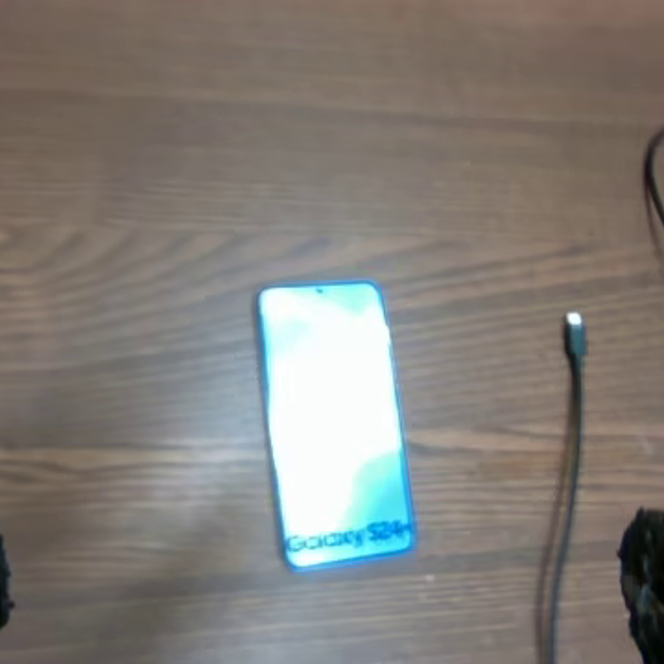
Query: Should the jaws be shifted right to match up with the phone? Return a boolean.
Result: true
Query: How much further along its pointing direction must the tool tip go to reach the level of the phone (inches)? Leave out the unit.
Result: 8.7
